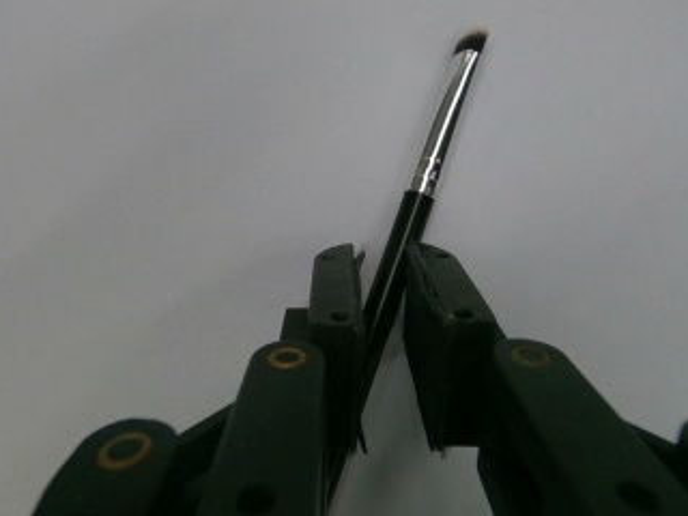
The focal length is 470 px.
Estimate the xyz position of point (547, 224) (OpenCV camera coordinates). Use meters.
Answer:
(0.050, -0.008, 0.117)

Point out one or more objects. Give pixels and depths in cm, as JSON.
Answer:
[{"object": "thin black makeup brush", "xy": [439, 138], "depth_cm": 12.1}]

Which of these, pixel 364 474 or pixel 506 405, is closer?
pixel 506 405

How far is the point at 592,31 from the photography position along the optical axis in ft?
0.419

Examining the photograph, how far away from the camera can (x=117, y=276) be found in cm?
11.6

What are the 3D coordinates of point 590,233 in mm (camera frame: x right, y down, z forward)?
(61, -6, 117)

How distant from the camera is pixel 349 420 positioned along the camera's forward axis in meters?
0.076

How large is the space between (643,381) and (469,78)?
0.086 metres

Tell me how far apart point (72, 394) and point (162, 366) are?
2.3cm

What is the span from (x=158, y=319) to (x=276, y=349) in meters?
0.055

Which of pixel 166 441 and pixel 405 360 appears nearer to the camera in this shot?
pixel 166 441

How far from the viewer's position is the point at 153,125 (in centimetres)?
12.4

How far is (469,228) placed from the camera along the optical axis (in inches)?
4.62

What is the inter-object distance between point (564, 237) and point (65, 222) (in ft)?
0.416

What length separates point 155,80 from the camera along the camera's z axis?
0.127 m

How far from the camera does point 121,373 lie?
0.111m

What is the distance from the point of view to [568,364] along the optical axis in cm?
6.8
